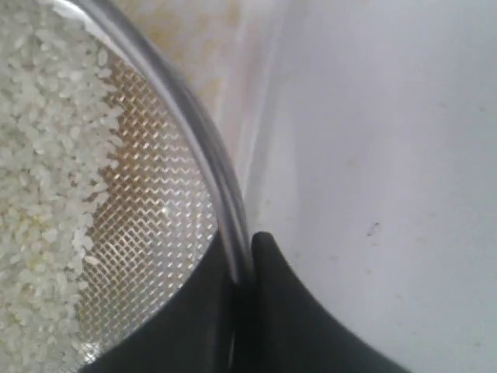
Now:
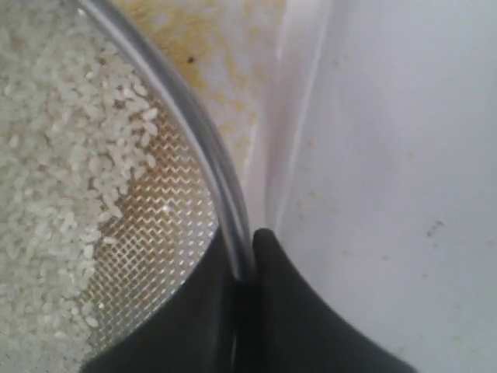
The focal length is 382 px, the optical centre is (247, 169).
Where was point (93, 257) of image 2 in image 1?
[81, 265]
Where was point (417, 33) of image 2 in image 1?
[377, 56]
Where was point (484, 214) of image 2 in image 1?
[433, 216]
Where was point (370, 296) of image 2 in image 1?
[336, 288]
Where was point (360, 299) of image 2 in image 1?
[327, 291]
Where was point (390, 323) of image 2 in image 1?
[353, 311]
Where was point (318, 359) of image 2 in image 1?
on the gripper
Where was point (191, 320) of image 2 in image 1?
on the gripper
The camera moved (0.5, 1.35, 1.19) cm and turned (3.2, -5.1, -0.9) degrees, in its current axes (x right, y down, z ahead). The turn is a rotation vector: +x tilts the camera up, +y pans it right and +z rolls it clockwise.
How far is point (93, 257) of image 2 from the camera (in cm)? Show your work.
Match in image 1: (81, 265)
Lens distortion: small
Without the rotation = (81, 265) rotated by (-3.2, 5.1, 0.9) degrees = (116, 282)
Parallax in y = 282 - 257 = 25 px
Pixels from centre = 282 - 169 = 113 px
Depth = (focal length × move down - pixels from centre × move ahead) / parallax = (382 × 1.35 - 113 × 1.19) / 25 = (515.7 - 134.47) / 25 = 381.23 / 25 = 15.2 cm
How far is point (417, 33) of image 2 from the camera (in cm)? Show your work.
Match in image 1: (377, 56)
Lens distortion: small
Without the rotation = (377, 56) rotated by (-3.2, 5.1, 0.9) degrees = (416, 78)
Parallax in y = 78 - 33 = 45 px
Pixels from centre = 78 - 169 = -91 px
Depth = (focal length × move down - pixels from centre × move ahead) / parallax = (382 × 1.35 - (-91) × 1.19) / 45 = (515.7 - (-108.29)) / 45 = 623.99 / 45 = 13.9 cm
